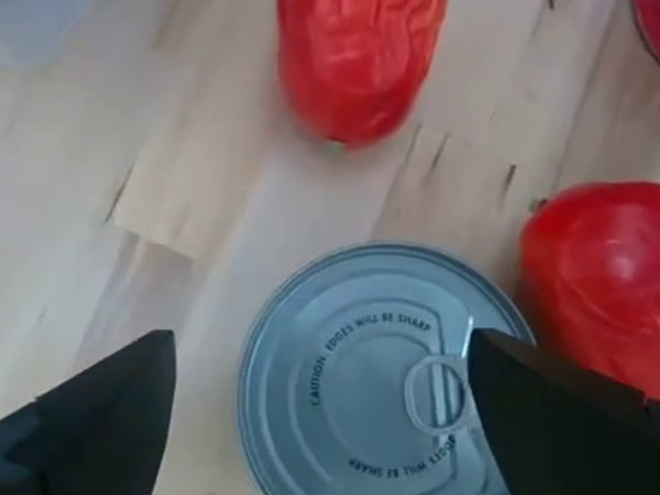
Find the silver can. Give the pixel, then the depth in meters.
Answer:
(388, 394), 0.155 meters

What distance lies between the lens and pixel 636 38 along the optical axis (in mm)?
226

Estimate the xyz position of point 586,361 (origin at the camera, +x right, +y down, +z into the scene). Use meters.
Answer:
(0.070, 0.031, 0.158)

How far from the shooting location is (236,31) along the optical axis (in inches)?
7.89

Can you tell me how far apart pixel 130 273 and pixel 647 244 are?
15.0cm

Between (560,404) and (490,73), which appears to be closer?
(560,404)

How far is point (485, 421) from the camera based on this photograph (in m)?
0.103

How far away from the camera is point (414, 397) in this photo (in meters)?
0.156

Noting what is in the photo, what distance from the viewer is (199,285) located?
0.181m

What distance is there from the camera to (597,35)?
223 mm

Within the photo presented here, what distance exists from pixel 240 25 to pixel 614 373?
6.45 inches

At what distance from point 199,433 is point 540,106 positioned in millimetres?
167

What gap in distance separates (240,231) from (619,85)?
153 mm

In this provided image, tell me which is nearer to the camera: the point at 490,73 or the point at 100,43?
the point at 100,43

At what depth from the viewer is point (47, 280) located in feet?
0.568

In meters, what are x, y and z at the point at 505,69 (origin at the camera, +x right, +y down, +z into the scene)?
(0.064, -0.066, 0.214)

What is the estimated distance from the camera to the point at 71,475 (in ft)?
0.195

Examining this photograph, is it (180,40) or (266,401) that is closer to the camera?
(266,401)
